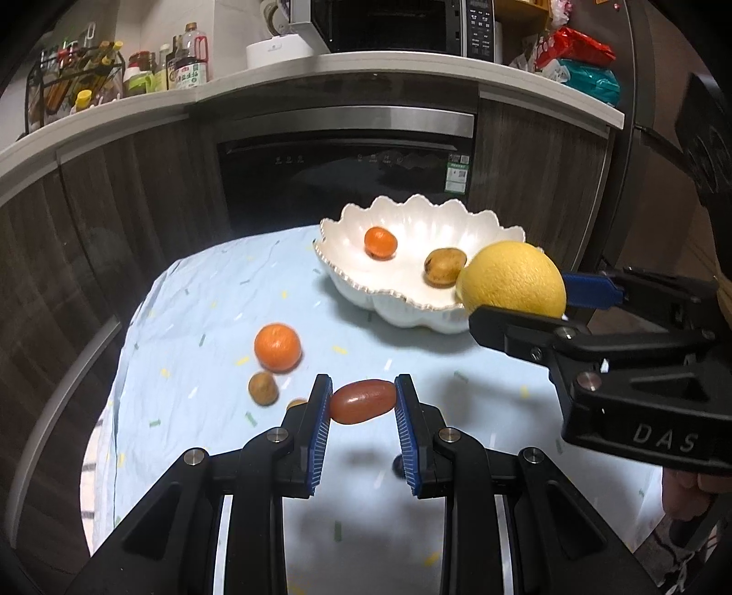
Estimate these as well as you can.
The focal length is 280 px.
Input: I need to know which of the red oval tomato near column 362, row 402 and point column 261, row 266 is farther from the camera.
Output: point column 261, row 266
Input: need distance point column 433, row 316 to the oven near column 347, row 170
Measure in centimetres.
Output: 44.1 cm
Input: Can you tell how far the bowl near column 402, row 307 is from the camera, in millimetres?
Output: 233 mm
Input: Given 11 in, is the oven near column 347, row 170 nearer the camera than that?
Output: no
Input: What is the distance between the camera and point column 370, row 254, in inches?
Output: 15.4 in
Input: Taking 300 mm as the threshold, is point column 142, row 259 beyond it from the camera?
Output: yes
